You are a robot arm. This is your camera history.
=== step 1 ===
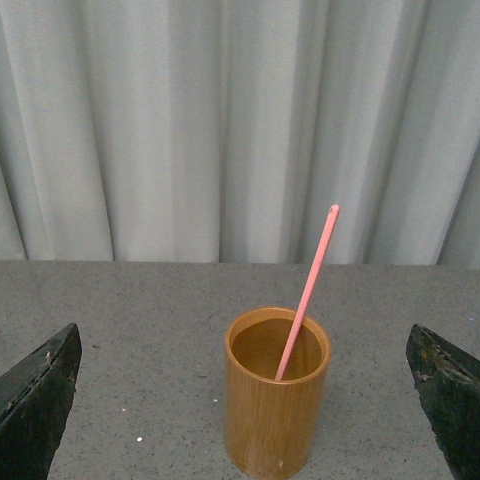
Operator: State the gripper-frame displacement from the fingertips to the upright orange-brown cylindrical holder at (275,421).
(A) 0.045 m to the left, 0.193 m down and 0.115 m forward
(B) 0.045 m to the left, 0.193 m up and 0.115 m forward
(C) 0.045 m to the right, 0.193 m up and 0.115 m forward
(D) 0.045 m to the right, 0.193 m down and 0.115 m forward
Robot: (D)
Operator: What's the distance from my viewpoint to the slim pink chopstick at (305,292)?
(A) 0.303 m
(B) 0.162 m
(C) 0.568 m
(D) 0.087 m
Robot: (A)
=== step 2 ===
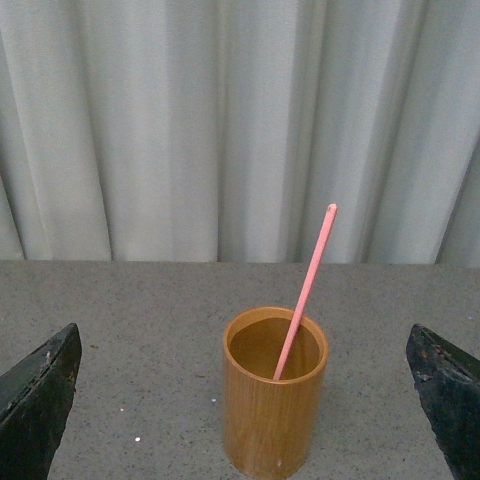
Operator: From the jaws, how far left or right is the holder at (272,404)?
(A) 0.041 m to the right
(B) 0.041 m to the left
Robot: (A)
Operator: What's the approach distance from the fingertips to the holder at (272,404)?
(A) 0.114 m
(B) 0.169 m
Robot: (A)
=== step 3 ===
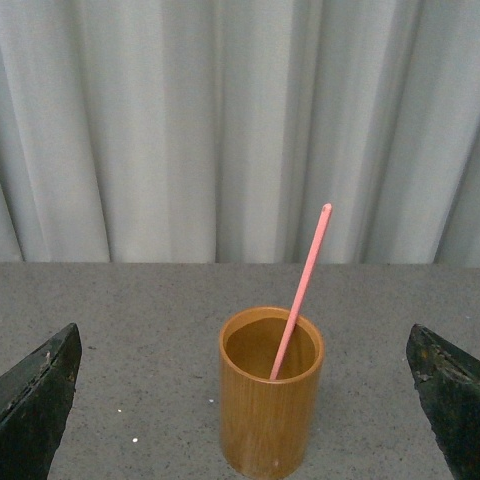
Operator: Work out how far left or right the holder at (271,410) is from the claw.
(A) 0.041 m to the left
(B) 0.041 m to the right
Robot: (B)
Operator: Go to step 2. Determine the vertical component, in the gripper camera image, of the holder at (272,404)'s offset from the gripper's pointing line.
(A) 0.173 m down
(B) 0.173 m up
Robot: (A)
